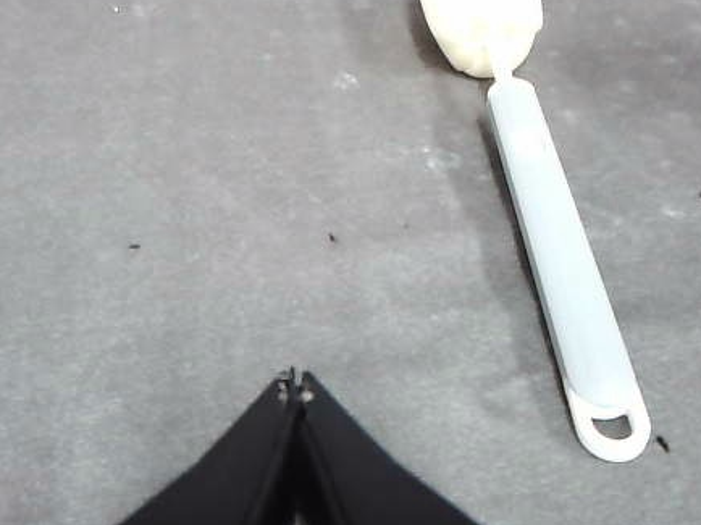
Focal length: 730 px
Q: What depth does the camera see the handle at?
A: Approximately 21.1 cm.
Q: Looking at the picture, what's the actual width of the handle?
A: Approximately 1.9 cm.
